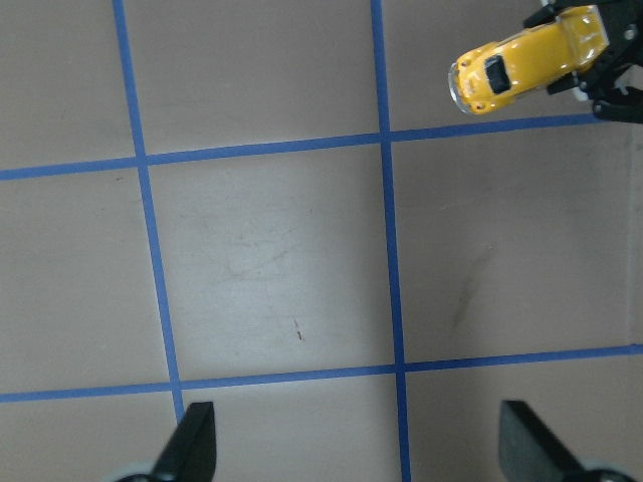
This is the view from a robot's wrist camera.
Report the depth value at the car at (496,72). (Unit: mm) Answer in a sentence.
The car at (496,72) appears at a camera distance of 312 mm.

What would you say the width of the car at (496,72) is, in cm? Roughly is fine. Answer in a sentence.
The real-world width of the car at (496,72) is close to 4 cm.

